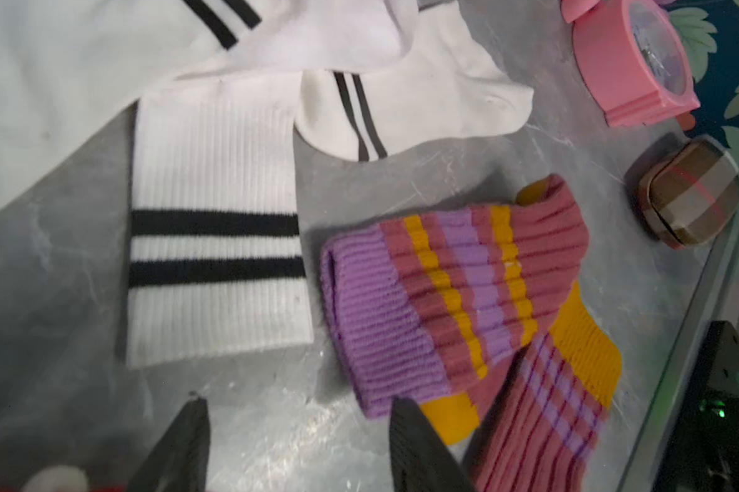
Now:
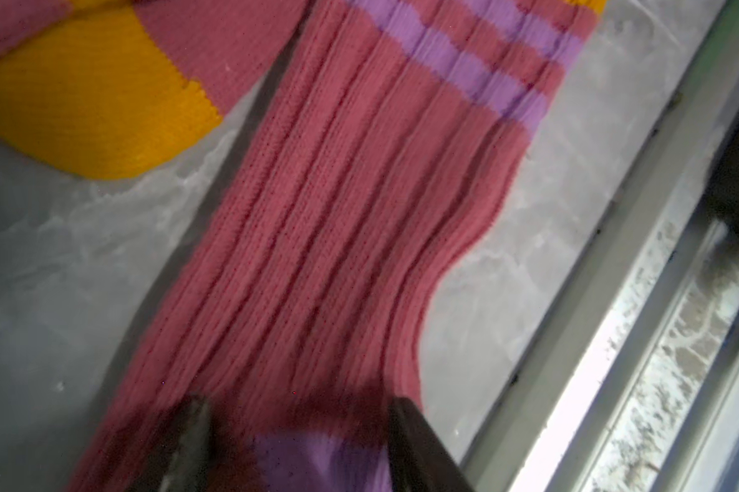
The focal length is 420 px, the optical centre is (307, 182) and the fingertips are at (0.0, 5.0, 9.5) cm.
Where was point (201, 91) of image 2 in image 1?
[475, 409]
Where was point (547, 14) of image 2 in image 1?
[589, 405]
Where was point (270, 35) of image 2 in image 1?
[499, 390]
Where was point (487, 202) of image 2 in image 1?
out of view
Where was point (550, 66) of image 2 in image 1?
[593, 434]
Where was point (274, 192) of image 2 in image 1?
[496, 474]
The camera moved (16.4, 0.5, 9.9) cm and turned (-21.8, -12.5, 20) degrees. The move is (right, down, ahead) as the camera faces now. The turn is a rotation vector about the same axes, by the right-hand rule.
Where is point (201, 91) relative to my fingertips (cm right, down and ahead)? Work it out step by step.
In image 1: (475, 409)
Lens distortion: small
With the camera's turn undone = (475, 409) rotated by (21.8, 12.5, -20) degrees = (614, 163)
Disparity in x = 614 - 201 = 413 px
Pixels from centre = 614 - 307 = 307 px
Depth = (focal length × move right - pixels from centre × move ahead) / disparity = (420 × 16.4 - 307 × 9.9) / 413 = (6888 - 3039.3) / 413 = 3848.7 / 413 = 9.3 cm
Right of the camera = (x - centre x) × depth / focal length = (201 - 307) × 9.3 / 420 = -2.3 cm
Down from the camera = (y - centre y) × depth / focal length = (91 - 182) × 9.3 / 420 = -2.0 cm
Offset = (right, down, depth) - fingertips = (-2.3, -2.0, 9.3) - (0.0, 5.0, 9.5) = (-2.3, -7.0, -0.2) cm
Between the fingers? no
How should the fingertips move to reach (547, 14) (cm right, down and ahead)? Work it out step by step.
In image 1: (589, 405)
Lens distortion: small
With the camera's turn undone = (589, 405) rotated by (21.8, 12.5, -20) degrees = (755, 121)
Disparity in x = 755 - 547 = 208 px
Pixels from centre = 755 - 307 = 448 px
Depth = (focal length × move right - pixels from centre × move ahead) / disparity = (420 × 16.4 - 448 × 9.9) / 208 = (6888 - 4435.2) / 208 = 2452.8 / 208 = 11.8 cm
Right of the camera ≈ 6.8 cm
Down from the camera ≈ -4.4 cm
Offset = (right, down, depth) - fingertips = (6.8, -4.4, 11.8) - (0.0, 5.0, 9.5) = (6.8, -9.4, 2.3) cm
Between the fingers? no
